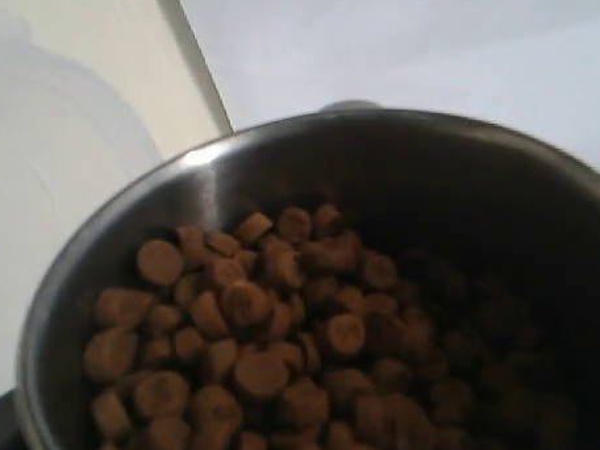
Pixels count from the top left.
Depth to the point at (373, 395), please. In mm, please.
The depth is 90 mm.
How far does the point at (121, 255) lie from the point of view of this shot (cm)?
Somewhere near 10.3 cm.
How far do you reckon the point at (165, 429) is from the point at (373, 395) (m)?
About 0.028 m apart.
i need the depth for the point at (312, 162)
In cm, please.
Approximately 11.5 cm.
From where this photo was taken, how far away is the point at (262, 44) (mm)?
Around 404 mm.
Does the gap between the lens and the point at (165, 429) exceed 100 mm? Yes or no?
No.
